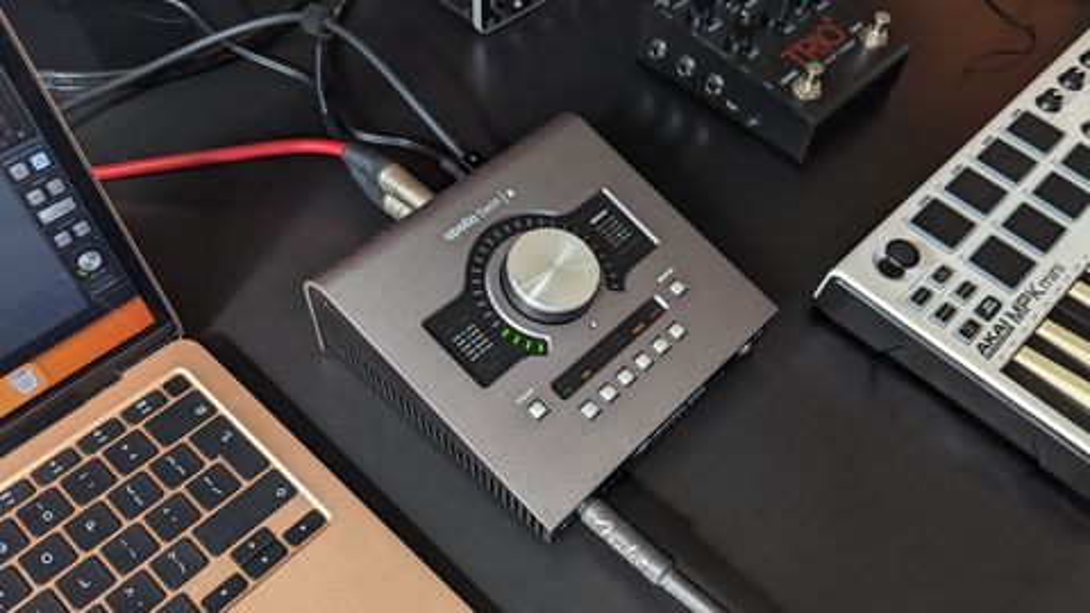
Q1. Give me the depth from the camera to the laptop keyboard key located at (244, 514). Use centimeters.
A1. The laptop keyboard key located at (244, 514) lies at roughly 60.5 cm from the camera.

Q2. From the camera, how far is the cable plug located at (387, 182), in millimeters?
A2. In this image, the depth of the cable plug located at (387, 182) is roughly 683 mm.

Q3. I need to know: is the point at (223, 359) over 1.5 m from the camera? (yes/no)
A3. no

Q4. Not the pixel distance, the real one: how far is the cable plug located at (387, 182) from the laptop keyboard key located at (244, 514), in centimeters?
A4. Between the cable plug located at (387, 182) and the laptop keyboard key located at (244, 514), the distance is 16.7 cm.

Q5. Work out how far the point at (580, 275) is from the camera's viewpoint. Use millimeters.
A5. The distance between the lens and the point at (580, 275) is 636 mm.

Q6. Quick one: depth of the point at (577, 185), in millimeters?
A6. The point at (577, 185) lies at roughly 661 mm from the camera.

